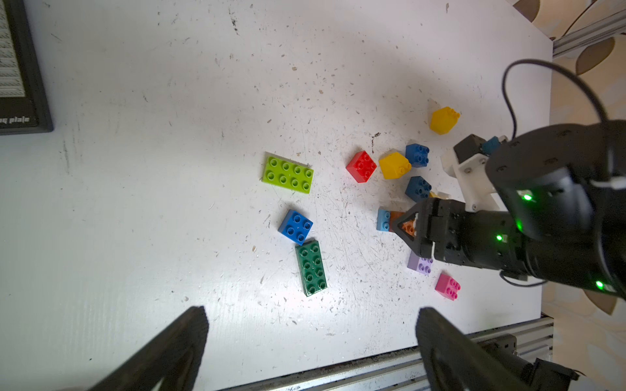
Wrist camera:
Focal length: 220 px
### Is the spot at (230,341) set back farther from the camera than the spot at (96,290)?
(a) Yes
(b) No
(a)

### Is the separation between the spot at (295,310) and the camera under 5 in?
(a) Yes
(b) No
(b)

### Please determine whether the spot at (266,302) is closer to the camera than the spot at (552,28).
(a) No
(b) Yes
(b)

### I want to know how far the spot at (295,310) is from the spot at (230,341).
(a) 1.5 in
(b) 3.3 in
(c) 0.7 in
(b)

### How far is the spot at (256,273) from where the picture was taken?
(a) 10.7 in
(b) 4.9 in
(c) 23.4 in
(d) 2.2 in
(a)

### Work out how far the spot at (380,43) is from the camera's viewpoint.
(a) 24.2 in
(b) 13.9 in
(b)

